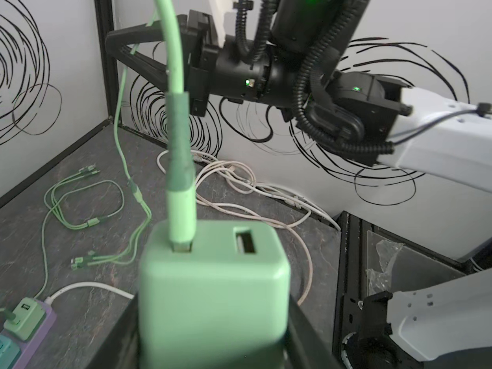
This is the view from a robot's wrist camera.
> Exceeds 4 inches in width: the plug at pixel (28, 311)? Yes or no?
No
> From where this photo was taken, how far away is the lilac plastic power strip at pixel (28, 346) in inches?
It's roughly 15.3 inches from the lens.
> Give me the direct distance from the lilac plastic power strip at pixel (28, 346) to the plug at pixel (28, 311). Give it in inches.
Approximately 2.1 inches.
> From this vantage point, how far off is the plug at pixel (28, 311) in inches?
Roughly 15.0 inches.
